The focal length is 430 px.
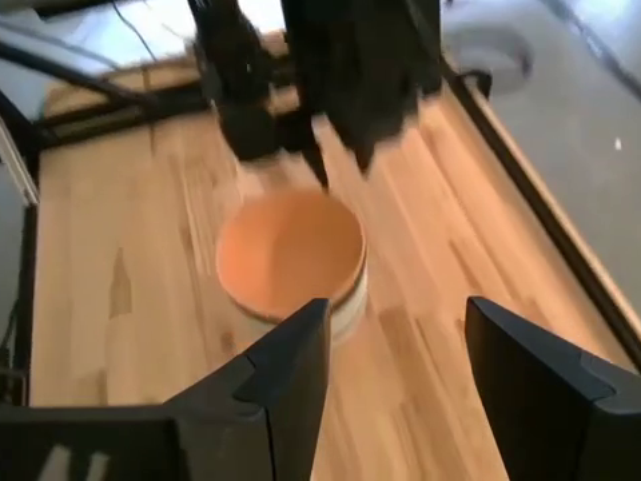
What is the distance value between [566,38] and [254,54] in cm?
246.8

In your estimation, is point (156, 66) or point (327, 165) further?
point (156, 66)

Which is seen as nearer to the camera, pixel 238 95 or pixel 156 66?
pixel 238 95

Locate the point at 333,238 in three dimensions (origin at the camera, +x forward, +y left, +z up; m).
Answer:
(0.467, -0.015, 0.002)

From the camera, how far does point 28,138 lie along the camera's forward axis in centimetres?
78.0

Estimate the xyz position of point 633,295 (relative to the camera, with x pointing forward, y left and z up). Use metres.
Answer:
(1.409, -1.091, -0.193)

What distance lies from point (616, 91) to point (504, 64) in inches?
21.29

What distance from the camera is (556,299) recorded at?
1.828ft

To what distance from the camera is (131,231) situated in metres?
0.70

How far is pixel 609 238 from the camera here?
1533 millimetres

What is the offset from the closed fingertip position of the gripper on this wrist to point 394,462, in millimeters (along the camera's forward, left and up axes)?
(377, -64, -234)

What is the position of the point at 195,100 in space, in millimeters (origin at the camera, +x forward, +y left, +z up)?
(811, 224, 254)

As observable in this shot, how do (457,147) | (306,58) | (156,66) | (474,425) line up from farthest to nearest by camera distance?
(156,66)
(457,147)
(474,425)
(306,58)

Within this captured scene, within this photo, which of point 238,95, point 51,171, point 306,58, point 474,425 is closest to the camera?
point 306,58

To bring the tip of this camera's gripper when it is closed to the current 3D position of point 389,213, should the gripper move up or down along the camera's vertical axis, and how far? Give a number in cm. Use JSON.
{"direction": "up", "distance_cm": 6.1}

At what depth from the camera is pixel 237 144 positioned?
1.132 ft

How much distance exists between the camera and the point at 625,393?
0.06m

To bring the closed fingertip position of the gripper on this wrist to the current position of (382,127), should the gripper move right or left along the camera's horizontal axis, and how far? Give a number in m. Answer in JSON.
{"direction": "right", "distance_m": 0.023}

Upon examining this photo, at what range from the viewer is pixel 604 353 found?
1.685 ft

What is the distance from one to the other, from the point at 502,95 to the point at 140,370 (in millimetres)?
1988

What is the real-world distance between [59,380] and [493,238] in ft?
2.02

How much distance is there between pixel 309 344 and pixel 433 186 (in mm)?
633

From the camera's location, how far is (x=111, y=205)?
0.73 metres

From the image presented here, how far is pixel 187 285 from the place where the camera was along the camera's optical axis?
0.64m

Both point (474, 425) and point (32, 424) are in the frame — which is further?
point (474, 425)

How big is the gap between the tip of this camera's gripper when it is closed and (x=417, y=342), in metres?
0.47

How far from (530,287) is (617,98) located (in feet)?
6.18
